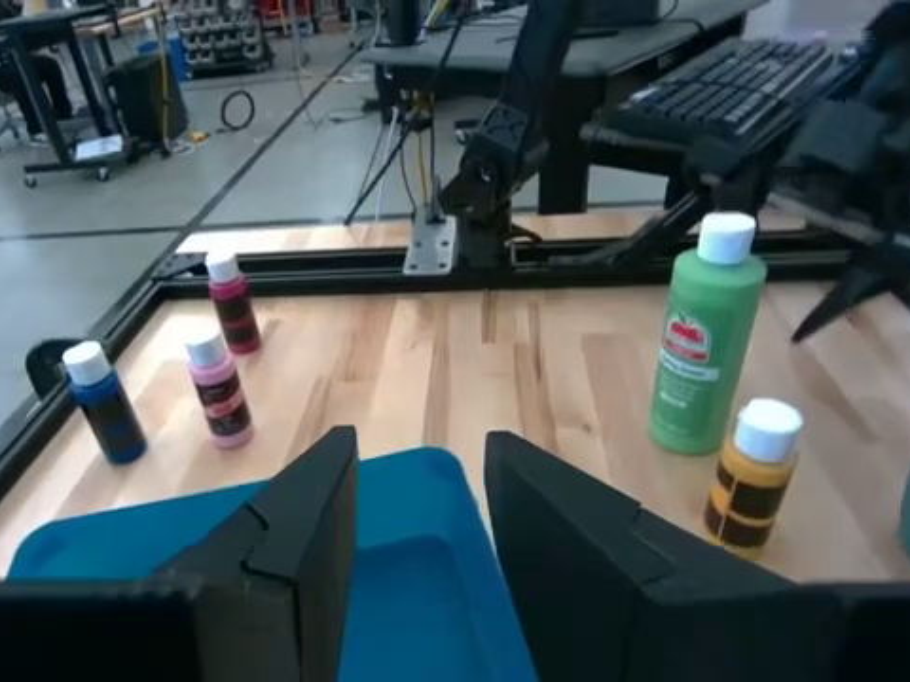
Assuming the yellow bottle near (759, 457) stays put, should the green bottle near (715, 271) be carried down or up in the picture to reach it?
down
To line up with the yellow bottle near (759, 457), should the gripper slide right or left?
right
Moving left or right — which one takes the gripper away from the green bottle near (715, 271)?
left
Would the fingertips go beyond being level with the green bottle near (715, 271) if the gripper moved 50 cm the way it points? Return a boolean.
true
